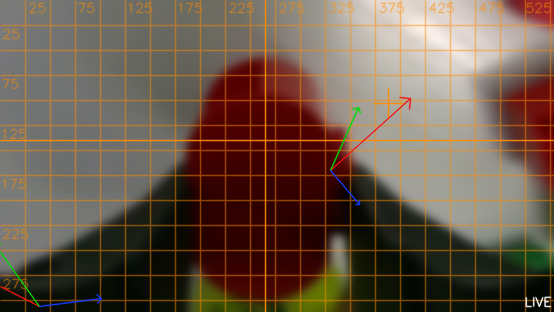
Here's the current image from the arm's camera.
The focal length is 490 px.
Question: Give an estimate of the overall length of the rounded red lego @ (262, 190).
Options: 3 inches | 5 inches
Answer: 3 inches

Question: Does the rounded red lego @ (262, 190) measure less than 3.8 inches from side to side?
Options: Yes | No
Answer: Yes

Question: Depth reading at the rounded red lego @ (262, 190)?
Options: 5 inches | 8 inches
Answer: 5 inches

